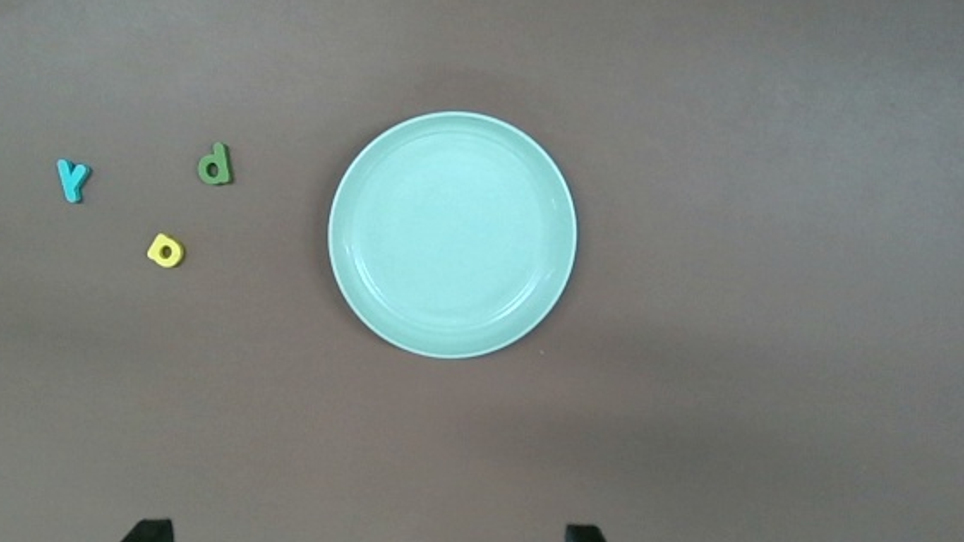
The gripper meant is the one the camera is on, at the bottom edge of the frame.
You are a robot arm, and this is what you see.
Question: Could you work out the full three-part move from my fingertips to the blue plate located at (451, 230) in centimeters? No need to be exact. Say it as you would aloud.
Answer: right: four centimetres; up: seven centimetres; forward: forty centimetres

